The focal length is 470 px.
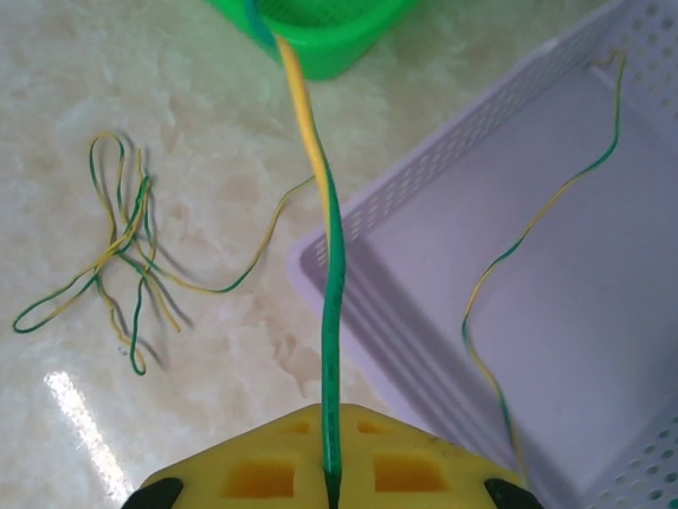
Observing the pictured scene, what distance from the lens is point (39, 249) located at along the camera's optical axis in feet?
1.138

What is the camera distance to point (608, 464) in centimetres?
32.5

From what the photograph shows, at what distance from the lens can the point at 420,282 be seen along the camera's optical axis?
1.151ft

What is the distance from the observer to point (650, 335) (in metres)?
0.348

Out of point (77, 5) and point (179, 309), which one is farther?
point (77, 5)

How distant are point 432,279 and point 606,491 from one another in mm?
179

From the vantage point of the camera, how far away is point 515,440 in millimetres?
326

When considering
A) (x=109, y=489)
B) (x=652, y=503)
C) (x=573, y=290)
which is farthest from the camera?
(x=573, y=290)

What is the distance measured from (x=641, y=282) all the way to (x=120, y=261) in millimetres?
398

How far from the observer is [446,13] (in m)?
0.411

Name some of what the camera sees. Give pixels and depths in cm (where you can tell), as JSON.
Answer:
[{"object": "yellow-green cable", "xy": [334, 238]}, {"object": "green basket", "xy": [333, 11], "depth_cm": 40.2}]

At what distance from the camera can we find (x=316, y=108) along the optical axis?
15.11 inches

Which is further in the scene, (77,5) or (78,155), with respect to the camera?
(77,5)

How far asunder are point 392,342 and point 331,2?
0.295 m

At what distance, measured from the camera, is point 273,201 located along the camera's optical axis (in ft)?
1.192

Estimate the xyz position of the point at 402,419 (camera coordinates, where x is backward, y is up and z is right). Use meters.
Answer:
(-0.253, -0.089, 0.035)

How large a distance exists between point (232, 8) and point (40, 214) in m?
0.214

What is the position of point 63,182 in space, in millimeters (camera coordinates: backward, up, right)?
(-360, 56, -217)
